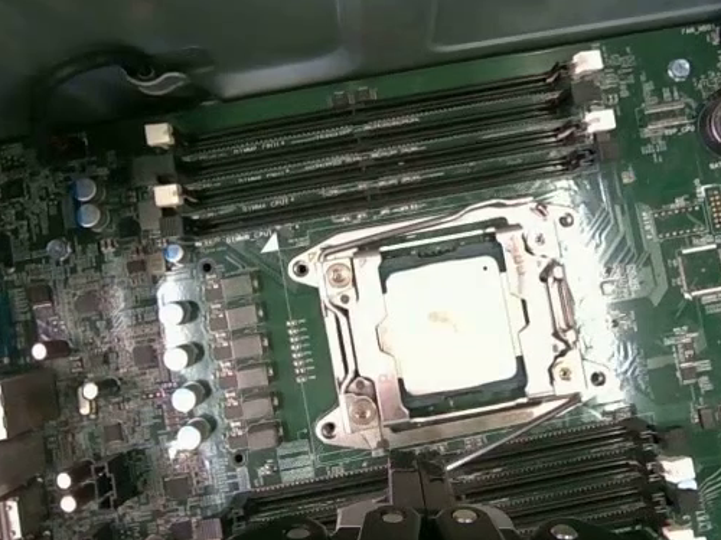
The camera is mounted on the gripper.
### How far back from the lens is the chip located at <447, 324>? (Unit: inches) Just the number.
7.5

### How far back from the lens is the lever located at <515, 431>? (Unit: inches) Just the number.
7.6

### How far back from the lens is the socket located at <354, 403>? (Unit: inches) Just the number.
7.5

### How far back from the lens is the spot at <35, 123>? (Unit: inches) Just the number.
7.0

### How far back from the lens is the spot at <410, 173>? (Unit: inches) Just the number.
7.8

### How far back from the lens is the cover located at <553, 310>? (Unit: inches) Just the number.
7.5

